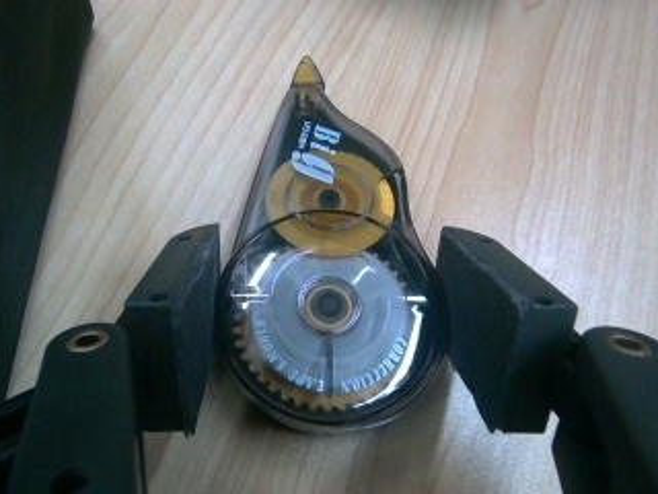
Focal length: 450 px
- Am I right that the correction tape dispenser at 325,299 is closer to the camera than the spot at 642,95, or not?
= yep
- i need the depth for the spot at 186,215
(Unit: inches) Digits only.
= 4.8
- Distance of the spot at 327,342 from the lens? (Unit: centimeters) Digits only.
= 8.4
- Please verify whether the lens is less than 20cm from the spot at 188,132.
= yep
